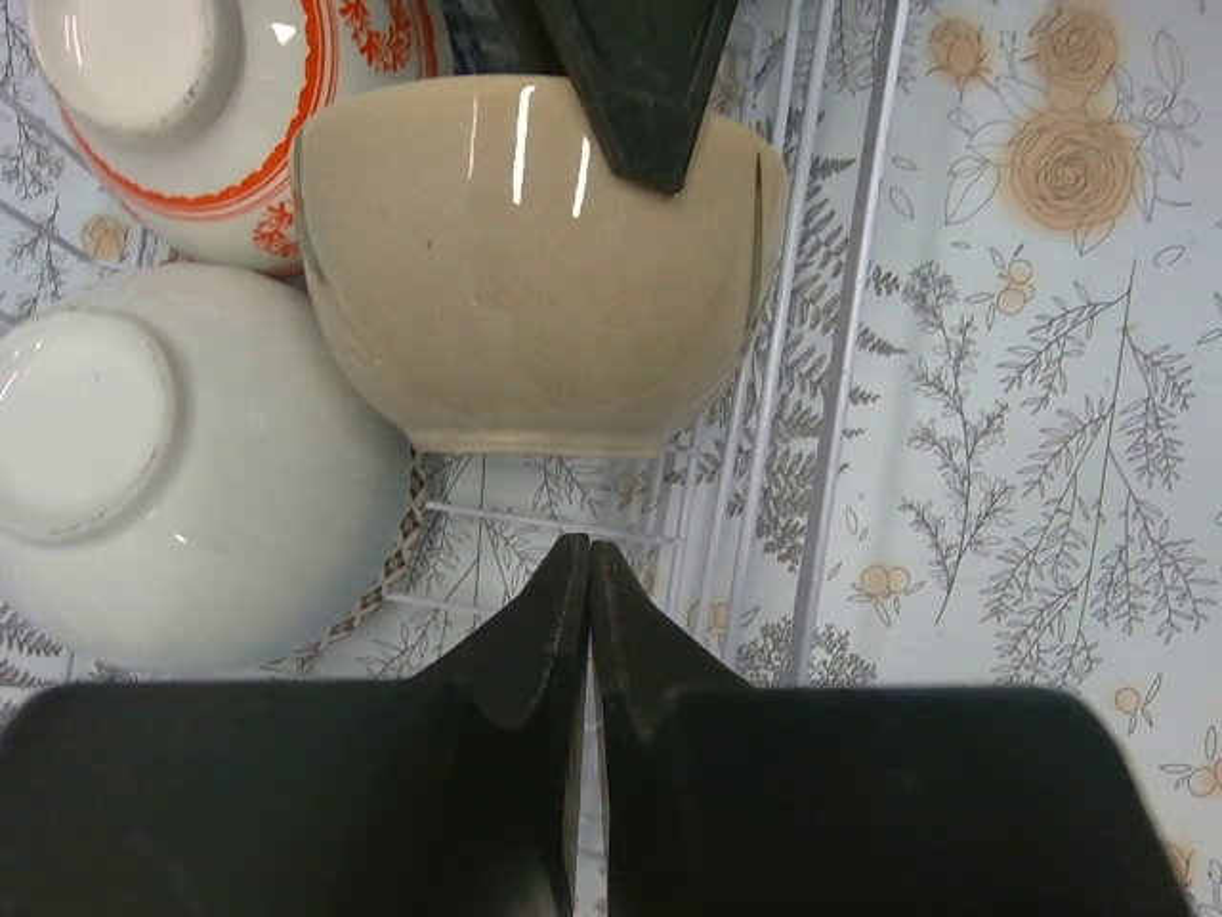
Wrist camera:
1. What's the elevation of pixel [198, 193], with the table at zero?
approx. 7.4 cm
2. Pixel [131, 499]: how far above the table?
approx. 10.0 cm
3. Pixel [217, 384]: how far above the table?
approx. 9.0 cm
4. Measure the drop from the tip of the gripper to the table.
approx. 10.9 cm
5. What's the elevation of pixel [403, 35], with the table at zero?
approx. 6.9 cm
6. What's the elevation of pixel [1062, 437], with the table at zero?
approx. 0.0 cm
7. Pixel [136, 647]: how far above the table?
approx. 8.2 cm
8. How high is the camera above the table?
approx. 25.8 cm
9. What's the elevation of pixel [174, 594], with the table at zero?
approx. 8.8 cm
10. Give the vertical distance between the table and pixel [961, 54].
approx. 0.0 cm
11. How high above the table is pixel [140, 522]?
approx. 9.7 cm
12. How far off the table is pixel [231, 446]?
approx. 9.0 cm
